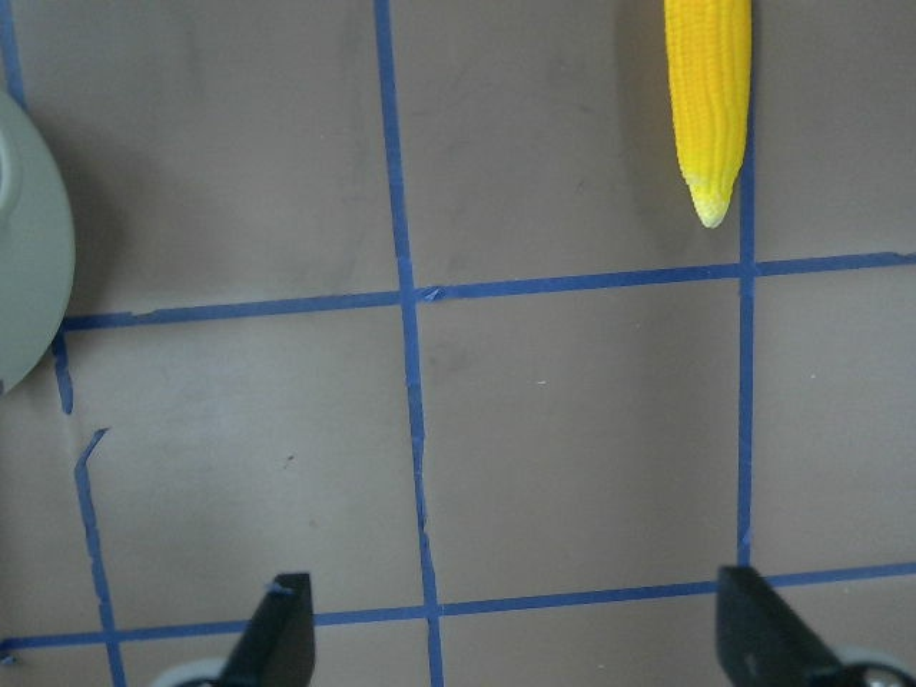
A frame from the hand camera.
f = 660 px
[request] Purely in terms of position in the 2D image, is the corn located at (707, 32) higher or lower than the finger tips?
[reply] higher
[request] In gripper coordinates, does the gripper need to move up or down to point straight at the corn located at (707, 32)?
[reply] up
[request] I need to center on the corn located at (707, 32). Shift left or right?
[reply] right
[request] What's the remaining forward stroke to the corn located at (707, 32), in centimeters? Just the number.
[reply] 25.7
